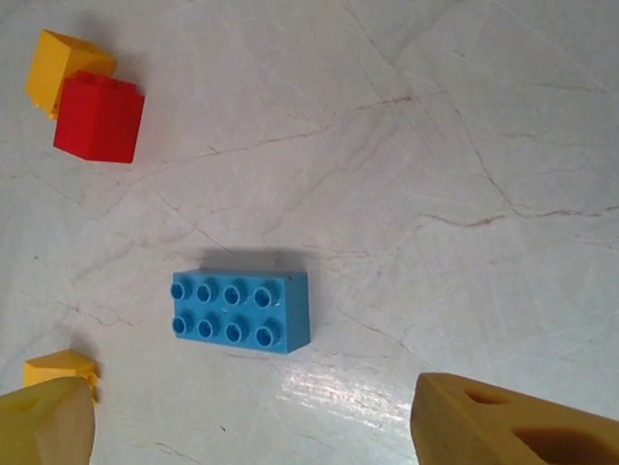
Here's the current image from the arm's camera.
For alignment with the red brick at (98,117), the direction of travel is left.
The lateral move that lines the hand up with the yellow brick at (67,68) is 9.7 centimetres left.
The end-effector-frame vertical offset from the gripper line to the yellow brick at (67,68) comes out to 1.9 centimetres up.
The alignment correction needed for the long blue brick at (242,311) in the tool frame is 0.2 centimetres left and 6.5 centimetres down.
